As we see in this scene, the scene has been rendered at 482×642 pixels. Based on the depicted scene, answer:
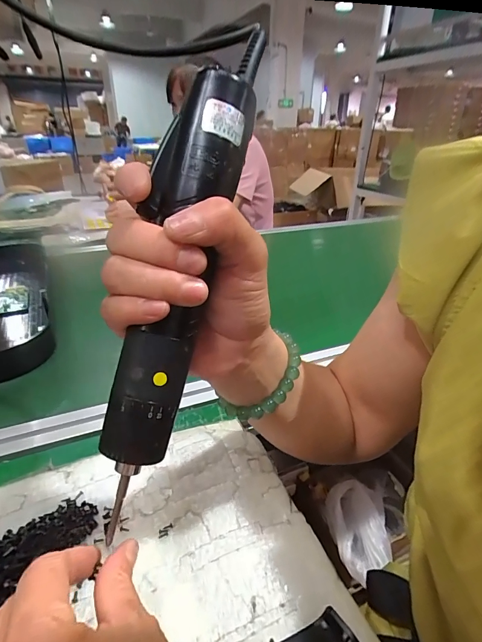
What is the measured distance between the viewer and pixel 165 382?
169 mm

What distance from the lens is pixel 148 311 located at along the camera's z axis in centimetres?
15.9

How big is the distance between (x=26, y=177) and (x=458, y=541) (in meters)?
2.372

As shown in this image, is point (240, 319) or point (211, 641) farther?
point (211, 641)

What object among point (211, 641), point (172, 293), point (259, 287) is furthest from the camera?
point (211, 641)

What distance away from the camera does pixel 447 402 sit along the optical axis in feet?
0.642

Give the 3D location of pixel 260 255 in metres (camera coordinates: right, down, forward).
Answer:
(0.010, -0.033, 0.182)

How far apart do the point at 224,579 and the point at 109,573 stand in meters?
0.102

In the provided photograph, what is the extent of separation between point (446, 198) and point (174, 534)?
0.295m

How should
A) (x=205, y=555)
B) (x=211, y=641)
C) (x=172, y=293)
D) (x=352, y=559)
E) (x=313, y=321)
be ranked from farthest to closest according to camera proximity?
1. (x=352, y=559)
2. (x=313, y=321)
3. (x=205, y=555)
4. (x=211, y=641)
5. (x=172, y=293)

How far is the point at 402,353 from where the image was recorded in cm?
25.3

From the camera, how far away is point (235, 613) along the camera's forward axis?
227 mm

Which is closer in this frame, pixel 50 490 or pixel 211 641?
pixel 211 641

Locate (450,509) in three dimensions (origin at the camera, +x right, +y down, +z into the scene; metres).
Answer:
(0.101, 0.091, 0.174)

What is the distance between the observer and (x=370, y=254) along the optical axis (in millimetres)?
697

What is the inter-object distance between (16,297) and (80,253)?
0.268m

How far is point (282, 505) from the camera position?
0.965 ft

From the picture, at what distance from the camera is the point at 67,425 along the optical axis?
14.77 inches

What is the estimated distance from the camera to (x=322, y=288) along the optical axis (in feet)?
2.318

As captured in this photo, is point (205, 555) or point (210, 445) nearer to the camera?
point (205, 555)

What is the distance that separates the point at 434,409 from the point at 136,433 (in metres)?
0.161

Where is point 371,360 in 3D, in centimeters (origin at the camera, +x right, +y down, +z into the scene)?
(9.5, 2.9, 26.0)

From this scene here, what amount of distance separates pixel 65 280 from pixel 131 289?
743 millimetres
